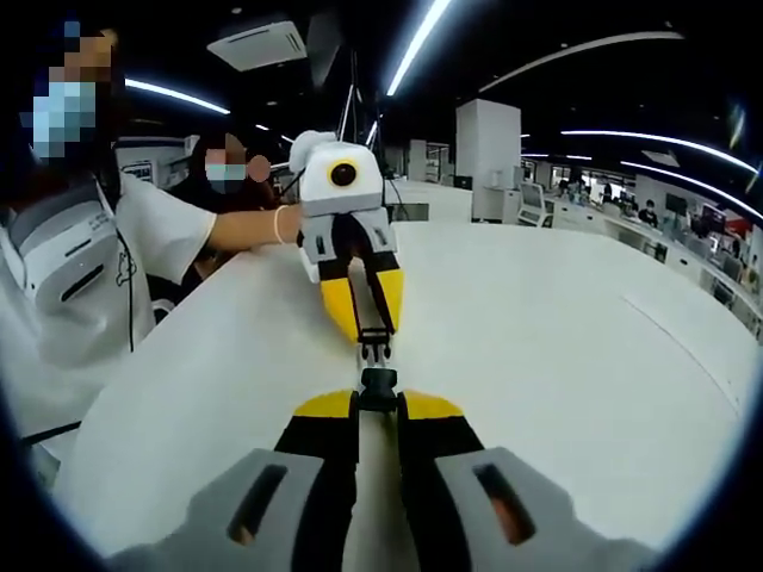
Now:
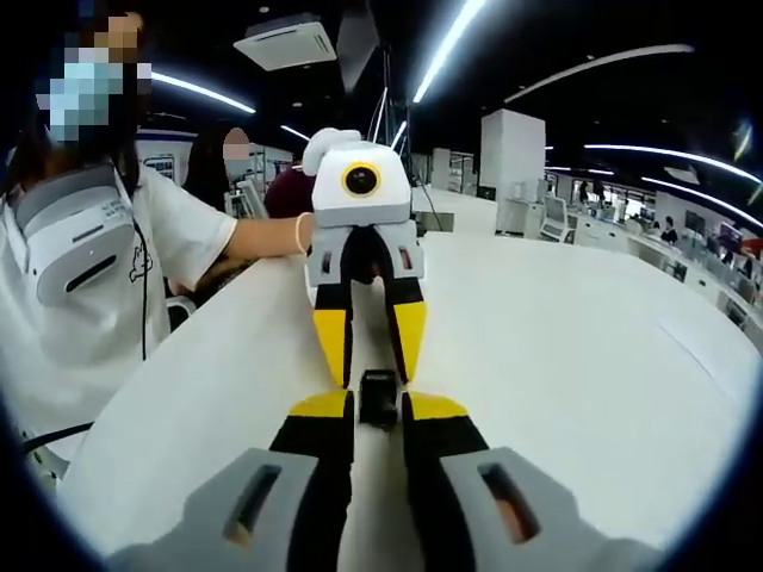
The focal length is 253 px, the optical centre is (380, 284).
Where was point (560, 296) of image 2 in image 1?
[518, 275]
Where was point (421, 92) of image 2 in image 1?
[394, 85]
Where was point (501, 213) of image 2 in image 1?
[478, 201]
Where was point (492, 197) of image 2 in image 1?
[469, 185]
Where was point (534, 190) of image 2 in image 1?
[511, 177]
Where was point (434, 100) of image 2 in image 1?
[407, 93]
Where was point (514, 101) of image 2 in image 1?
[488, 91]
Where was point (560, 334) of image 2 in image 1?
[511, 310]
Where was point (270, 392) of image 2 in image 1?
[237, 367]
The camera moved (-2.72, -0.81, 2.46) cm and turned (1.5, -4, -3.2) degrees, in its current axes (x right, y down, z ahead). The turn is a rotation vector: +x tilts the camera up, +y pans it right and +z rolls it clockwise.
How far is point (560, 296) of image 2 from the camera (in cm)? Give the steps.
In image 1: (518, 275)
Lens distortion: too large to triangulate
Estimated depth ≈ 27.3 cm
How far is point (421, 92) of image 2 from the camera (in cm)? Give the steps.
In image 1: (394, 85)
Lens distortion: too large to triangulate
Estimated depth ≈ 363.7 cm
